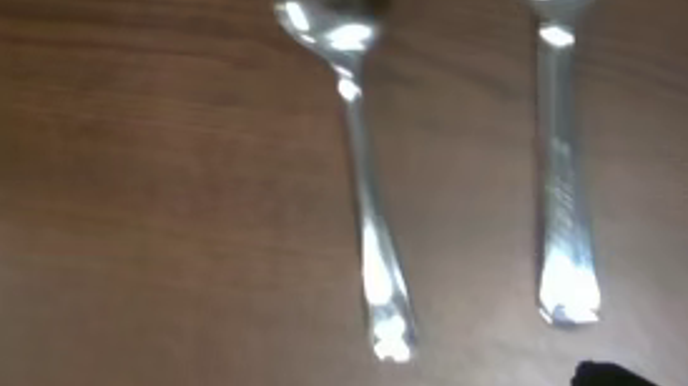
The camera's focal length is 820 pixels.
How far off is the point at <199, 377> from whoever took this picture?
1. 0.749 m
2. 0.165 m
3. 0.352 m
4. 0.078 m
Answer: 3. 0.352 m
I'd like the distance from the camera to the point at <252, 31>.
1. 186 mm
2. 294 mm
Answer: 2. 294 mm
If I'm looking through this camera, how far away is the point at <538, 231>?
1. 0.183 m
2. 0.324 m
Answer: 2. 0.324 m
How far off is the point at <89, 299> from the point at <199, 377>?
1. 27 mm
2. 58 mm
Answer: 2. 58 mm
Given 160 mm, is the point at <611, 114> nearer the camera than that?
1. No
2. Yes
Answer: 1. No
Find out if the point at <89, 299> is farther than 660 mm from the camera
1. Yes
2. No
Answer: 2. No
